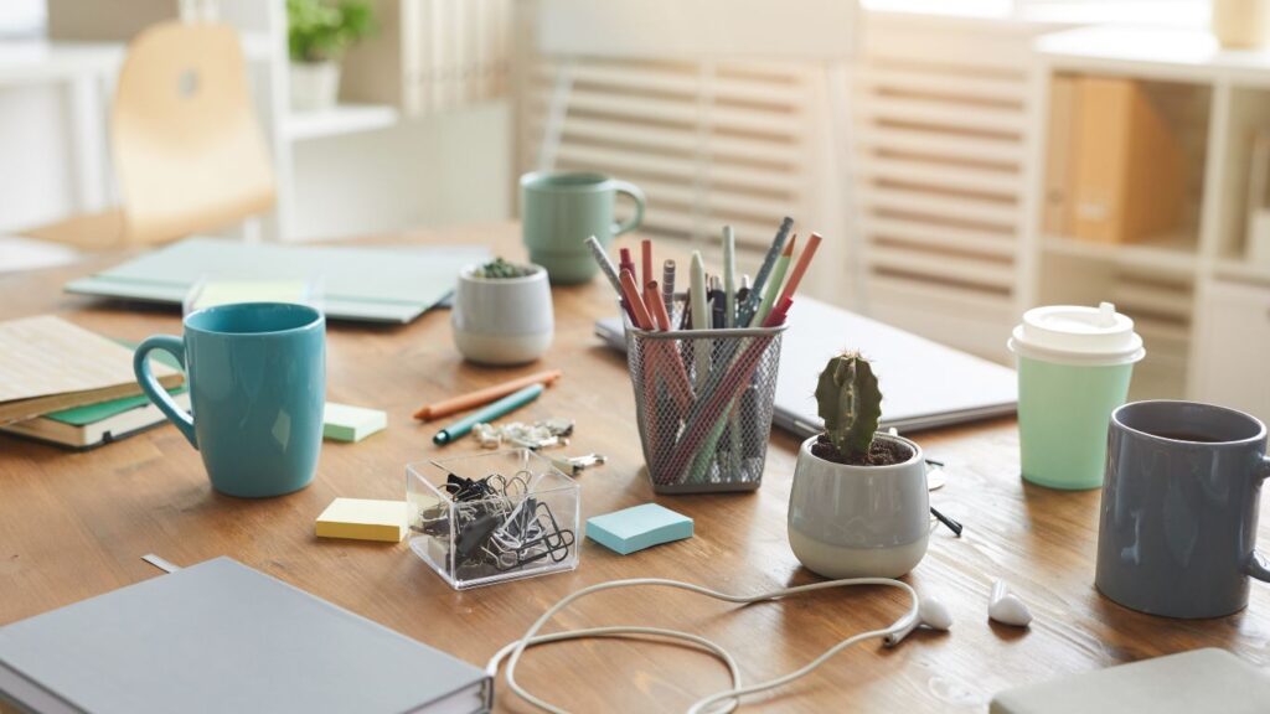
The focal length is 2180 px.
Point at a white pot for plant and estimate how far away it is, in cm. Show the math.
Pixel: (858, 515)
Opposite edges: (789, 515), (929, 515)
Size in the image = 929 - 789 = 140 px
True size ~ 7.6 cm
Depth = focal length * true size / size in the image = 2180 * 7.6 / 140 = 118.3 cm
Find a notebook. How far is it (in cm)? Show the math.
Pixel: (310, 264)
Opposite edges: (70, 284), (485, 257)
Size in the image = sqrt((485 - 70)**2 + (284 - 257)**2) = 416 px
True size ~ 33.6 cm
Depth = focal length * true size / size in the image = 2180 * 33.6 / 416 = 176.1 cm
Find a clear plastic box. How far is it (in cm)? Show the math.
Pixel: (492, 517)
Opposite edges: (409, 511), (578, 523)
Size in the image = sqrt((578 - 409)**2 + (523 - 511)**2) = 169 px
True size ~ 9.4 cm
Depth = focal length * true size / size in the image = 2180 * 9.4 / 169 = 121.3 cm
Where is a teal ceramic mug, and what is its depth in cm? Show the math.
Pixel: (249, 394)
Opposite edges: (223, 305), (277, 493)
Size in the image = sqrt((277 - 223)**2 + (493 - 305)**2) = 196 px
True size ~ 11.6 cm
Depth = focal length * true size / size in the image = 2180 * 11.6 / 196 = 129.0 cm
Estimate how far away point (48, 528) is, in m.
1.257
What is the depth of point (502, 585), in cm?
118.9
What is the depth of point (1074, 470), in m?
1.321
